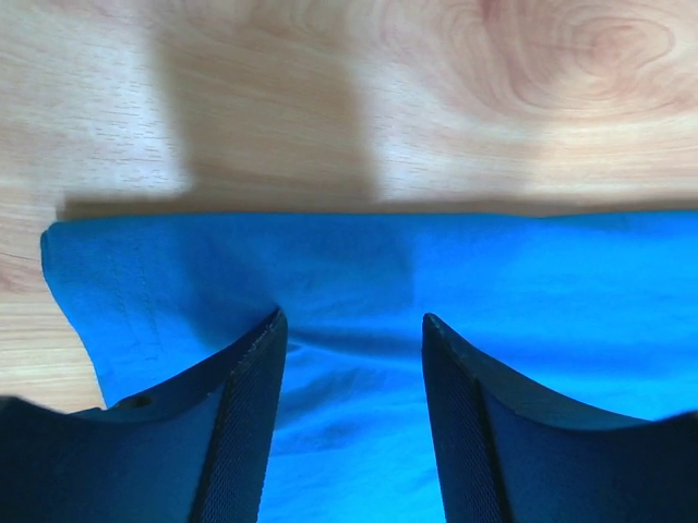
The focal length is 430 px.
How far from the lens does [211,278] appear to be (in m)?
0.134

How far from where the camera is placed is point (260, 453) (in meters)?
0.108

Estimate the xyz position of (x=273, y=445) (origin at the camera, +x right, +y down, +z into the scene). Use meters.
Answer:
(-0.036, 0.079, 0.184)

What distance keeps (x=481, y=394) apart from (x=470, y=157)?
0.080 metres

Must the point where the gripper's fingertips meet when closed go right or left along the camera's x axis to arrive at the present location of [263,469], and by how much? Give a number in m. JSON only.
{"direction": "left", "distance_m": 0.024}

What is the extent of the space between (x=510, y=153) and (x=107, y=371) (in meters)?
0.152

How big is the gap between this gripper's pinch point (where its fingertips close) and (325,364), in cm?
2.6

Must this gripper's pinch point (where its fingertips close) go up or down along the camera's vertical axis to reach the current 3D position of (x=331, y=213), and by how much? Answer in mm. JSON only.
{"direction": "up", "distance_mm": 37}

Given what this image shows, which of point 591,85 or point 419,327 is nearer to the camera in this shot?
point 591,85

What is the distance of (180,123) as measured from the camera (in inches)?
4.37

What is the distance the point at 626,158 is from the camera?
0.146m

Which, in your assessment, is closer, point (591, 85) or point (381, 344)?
point (591, 85)

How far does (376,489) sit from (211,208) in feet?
0.599

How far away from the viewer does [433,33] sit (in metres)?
0.111

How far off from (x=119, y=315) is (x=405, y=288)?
0.094 meters

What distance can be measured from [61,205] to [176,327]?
49mm

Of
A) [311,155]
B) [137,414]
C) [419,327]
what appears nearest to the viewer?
[137,414]

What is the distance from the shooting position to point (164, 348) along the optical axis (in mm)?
142

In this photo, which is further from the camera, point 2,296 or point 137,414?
point 2,296

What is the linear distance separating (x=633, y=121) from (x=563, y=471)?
131 mm

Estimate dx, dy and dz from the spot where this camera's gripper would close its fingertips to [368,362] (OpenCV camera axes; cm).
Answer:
(0.6, 1.8, 1.8)

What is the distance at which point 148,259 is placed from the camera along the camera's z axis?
0.126m

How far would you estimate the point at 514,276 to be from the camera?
0.526 feet

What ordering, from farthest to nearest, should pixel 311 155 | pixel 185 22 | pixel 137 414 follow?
pixel 311 155, pixel 185 22, pixel 137 414

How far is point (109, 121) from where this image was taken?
0.107 metres

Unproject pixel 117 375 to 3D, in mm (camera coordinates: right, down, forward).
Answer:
(-82, 38, 145)

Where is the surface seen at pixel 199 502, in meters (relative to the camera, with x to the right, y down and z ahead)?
(-0.026, 0.039, 0.069)
